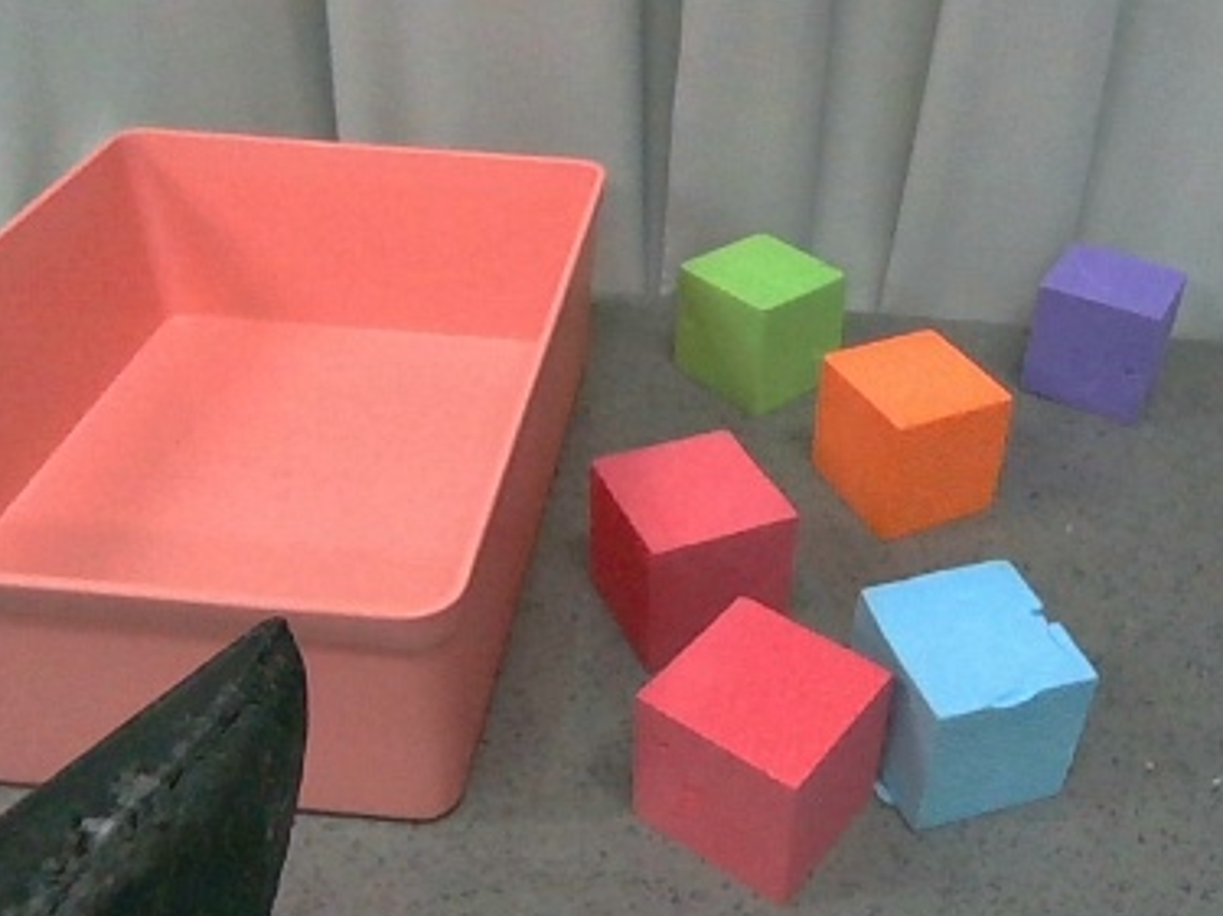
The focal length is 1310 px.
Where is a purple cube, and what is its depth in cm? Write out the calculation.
Pixel: (1107, 301)
Edges: (1077, 404), (1122, 255)
Apparent span = sqrt((1122 - 1077)^2 + (404 - 255)^2) = 156 px
Actual span: about 7.9 cm
Depth = focal length * actual span / apparent span = 1310 * 7.9 / 156 = 66.3 cm
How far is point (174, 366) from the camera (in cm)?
63.9
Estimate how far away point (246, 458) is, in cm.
58.3
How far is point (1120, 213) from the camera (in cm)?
70.3
